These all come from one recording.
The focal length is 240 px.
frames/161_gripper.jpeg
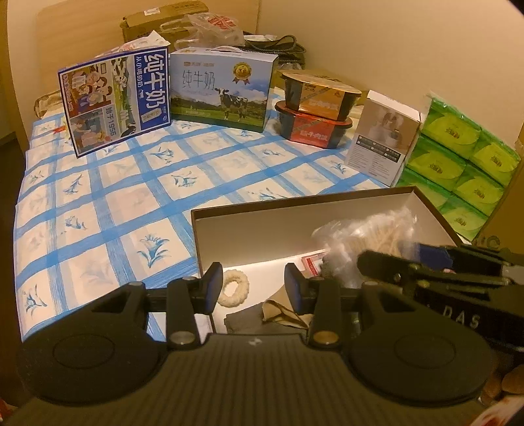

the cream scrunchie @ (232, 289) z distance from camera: 30 centimeters.
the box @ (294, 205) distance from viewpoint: 27 centimeters.
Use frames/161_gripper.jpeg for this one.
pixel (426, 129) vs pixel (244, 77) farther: Pixel (244, 77).
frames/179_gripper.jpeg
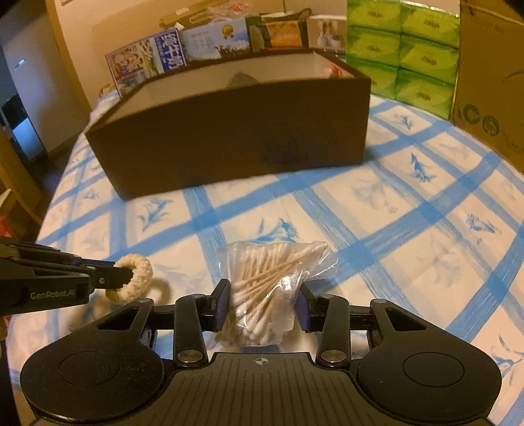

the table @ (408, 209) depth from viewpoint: 23 centimeters.
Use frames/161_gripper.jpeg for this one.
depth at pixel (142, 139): 55 centimeters.
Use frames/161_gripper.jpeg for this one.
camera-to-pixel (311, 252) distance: 36 centimeters.
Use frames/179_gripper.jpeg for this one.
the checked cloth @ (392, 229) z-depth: 22 centimeters.
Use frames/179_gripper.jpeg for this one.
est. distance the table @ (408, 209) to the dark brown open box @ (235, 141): 20 centimeters.
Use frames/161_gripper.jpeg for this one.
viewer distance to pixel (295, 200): 27 centimeters.
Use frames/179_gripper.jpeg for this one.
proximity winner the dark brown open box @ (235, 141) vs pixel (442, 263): Pixel (442, 263).
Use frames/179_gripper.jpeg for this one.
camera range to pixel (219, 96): 22 centimeters.
